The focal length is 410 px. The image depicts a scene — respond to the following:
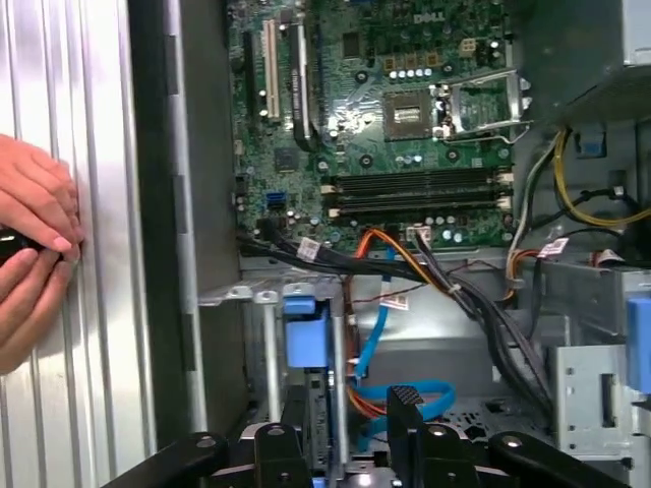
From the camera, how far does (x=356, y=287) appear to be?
0.317 meters

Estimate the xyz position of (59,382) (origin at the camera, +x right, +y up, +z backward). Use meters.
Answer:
(-0.276, -0.141, -0.418)

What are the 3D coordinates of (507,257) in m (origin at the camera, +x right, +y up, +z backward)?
(0.162, -0.008, -0.355)

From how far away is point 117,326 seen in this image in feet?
1.344

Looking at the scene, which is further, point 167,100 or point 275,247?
point 275,247

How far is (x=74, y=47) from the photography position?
406 millimetres

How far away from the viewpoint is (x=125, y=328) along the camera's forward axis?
0.409 metres

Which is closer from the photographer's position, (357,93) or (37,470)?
(357,93)

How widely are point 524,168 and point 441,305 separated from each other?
14.3 centimetres

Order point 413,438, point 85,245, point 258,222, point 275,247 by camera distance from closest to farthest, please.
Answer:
1. point 413,438
2. point 275,247
3. point 258,222
4. point 85,245

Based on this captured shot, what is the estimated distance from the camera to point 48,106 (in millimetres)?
411

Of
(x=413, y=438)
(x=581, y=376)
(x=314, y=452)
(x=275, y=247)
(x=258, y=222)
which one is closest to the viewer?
(x=413, y=438)

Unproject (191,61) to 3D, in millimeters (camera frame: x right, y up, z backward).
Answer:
(-81, 115, -247)

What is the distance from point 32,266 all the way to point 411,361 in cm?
36.0

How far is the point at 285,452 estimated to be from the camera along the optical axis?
0.099 m

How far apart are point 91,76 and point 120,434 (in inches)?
14.49

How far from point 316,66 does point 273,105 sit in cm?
5.1

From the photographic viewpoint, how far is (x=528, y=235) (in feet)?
1.154

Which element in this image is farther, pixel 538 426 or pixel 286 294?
pixel 538 426

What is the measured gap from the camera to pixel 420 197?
346 mm

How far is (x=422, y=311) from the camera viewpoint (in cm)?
37.7

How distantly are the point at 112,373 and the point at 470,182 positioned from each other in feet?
1.296

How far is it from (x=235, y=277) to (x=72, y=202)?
0.616 feet
